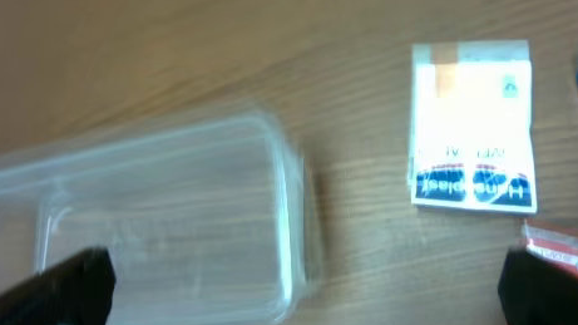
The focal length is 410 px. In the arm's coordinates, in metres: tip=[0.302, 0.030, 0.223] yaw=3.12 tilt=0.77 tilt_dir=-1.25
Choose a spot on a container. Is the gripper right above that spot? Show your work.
Container: at (181, 190)
Where the gripper would land: (395, 250)
Gap right in the picture: about -0.202 m
Gap up in the picture: about 0.052 m
Picture right, in the arm's axes = (cos(yaw), sin(yaw)) = (cos(3.12), sin(3.12)) = (-1.000, 0.022)
Picture up, in the arm's axes = (-sin(yaw), cos(yaw)) = (-0.022, -1.000)
Move = gap right * picture right + gap up * picture up = -0.202 * (-1.000, 0.022) + 0.052 * (-0.022, -1.000) = (0.201, -0.056) m
New position = tip + move = (0.302, 0.030) + (0.201, -0.056) = (0.503, -0.026) m
Length of the move = sqrt(0.201^2 + (-0.056)^2) = 0.209 m
Lined up (within 0.02 m)? 0.209 >= 0.02, so no
